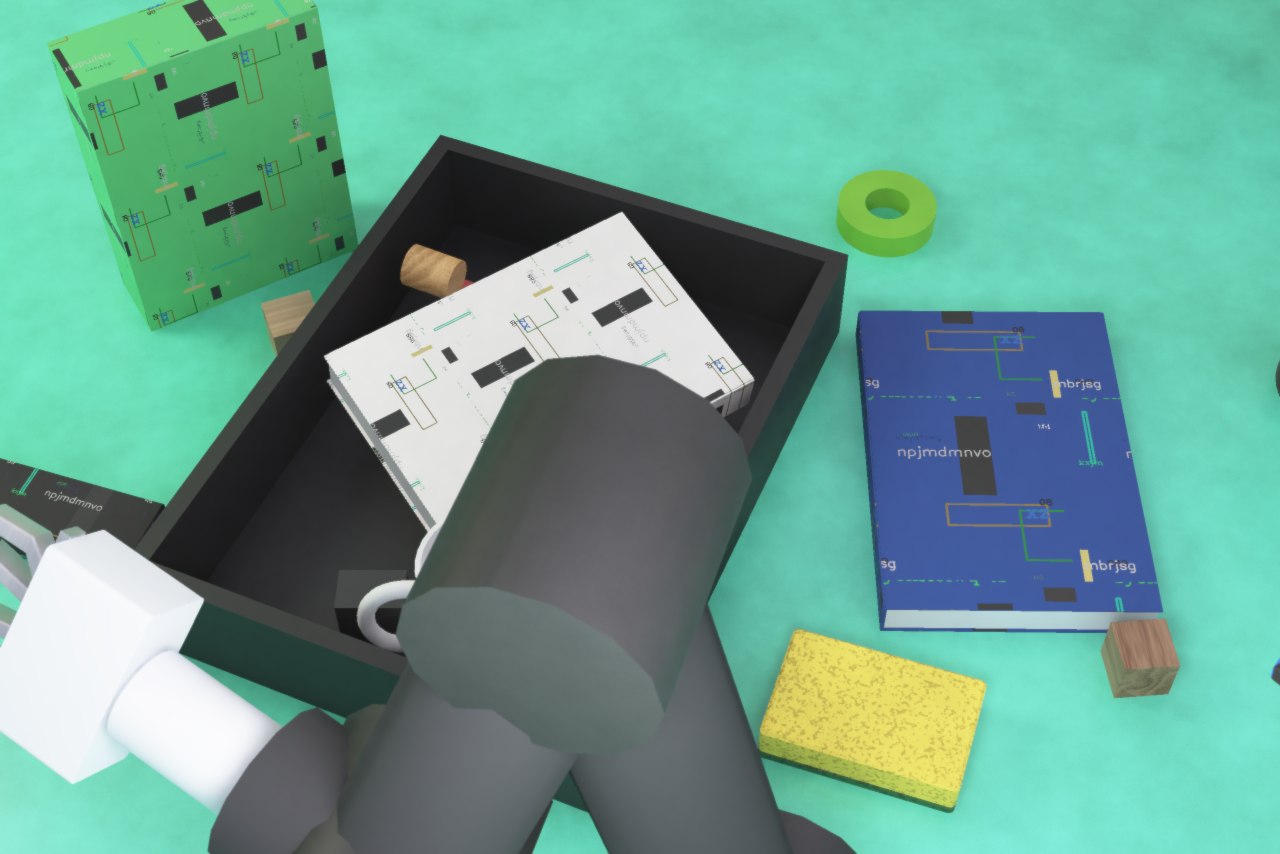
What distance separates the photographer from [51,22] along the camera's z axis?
4.829ft

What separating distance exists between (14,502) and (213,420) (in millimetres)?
144

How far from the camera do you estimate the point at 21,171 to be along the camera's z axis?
136.1cm

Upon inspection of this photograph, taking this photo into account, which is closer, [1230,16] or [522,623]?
[522,623]

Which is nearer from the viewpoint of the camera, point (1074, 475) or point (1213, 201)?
point (1074, 475)

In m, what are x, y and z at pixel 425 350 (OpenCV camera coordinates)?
(-0.134, -0.048, 1.143)

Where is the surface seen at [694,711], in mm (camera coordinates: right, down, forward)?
(20, 106, 682)

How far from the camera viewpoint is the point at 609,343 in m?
1.157

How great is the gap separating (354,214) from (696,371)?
1.067ft

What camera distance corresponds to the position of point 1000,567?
1102 mm

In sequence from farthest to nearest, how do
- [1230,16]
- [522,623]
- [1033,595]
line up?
[1230,16] > [1033,595] > [522,623]

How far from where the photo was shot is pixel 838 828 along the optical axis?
40.14 inches

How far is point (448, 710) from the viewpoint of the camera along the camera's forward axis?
0.662m

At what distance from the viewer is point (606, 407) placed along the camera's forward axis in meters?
0.637

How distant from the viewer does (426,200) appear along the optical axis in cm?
125.7

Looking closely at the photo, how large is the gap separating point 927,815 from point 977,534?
0.604 feet

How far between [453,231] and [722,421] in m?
0.693

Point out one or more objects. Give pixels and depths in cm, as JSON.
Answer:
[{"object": "sponge", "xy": [872, 720], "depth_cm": 103.0}, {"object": "book", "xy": [1000, 474], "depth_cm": 114.7}]
